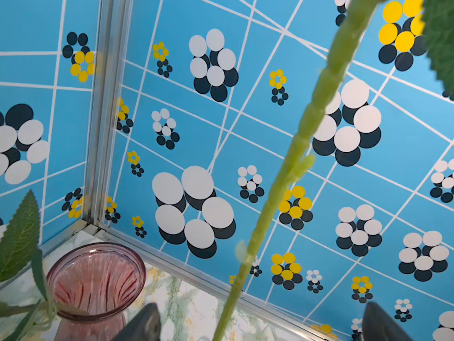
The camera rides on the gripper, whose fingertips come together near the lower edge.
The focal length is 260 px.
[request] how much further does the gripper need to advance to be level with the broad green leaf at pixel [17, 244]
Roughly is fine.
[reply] 2 inches.
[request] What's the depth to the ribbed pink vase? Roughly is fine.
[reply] 12 inches.
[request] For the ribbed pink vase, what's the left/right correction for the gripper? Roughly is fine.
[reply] 8 inches left.
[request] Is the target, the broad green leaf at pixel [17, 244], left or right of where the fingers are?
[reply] Left.
